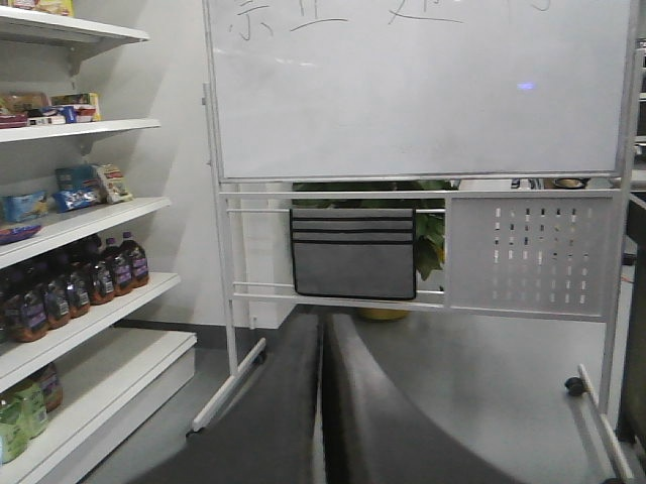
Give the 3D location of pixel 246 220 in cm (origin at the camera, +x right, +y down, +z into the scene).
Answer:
(-30.3, -3.1, 205.9)

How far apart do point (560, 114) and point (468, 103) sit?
237mm

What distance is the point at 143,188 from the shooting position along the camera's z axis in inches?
84.07

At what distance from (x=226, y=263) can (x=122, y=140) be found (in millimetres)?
785

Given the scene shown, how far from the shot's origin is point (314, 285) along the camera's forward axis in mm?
1650

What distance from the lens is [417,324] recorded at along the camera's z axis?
2375 mm

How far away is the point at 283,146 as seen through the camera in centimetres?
156.2

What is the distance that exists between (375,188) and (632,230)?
716mm

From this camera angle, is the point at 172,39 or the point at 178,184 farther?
the point at 178,184

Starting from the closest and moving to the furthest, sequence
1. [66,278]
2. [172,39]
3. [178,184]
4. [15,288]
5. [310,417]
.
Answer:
[310,417], [15,288], [66,278], [172,39], [178,184]

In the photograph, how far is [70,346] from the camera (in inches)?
57.32

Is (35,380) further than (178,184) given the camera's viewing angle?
No

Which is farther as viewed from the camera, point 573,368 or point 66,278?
point 573,368

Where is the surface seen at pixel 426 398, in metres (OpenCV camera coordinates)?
(0.378, 0.609, 1.784)

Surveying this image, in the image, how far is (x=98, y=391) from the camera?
164.3 centimetres

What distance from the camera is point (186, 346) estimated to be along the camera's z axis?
1964 millimetres

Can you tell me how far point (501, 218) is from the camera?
1.442 m

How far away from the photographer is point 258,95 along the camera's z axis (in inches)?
60.49

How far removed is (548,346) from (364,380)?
228.9 cm

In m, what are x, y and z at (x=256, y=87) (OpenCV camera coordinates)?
(-0.194, -0.432, 1.531)

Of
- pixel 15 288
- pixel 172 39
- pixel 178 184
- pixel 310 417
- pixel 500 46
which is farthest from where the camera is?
pixel 178 184

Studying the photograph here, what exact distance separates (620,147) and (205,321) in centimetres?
172.2

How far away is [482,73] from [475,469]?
142.7 centimetres
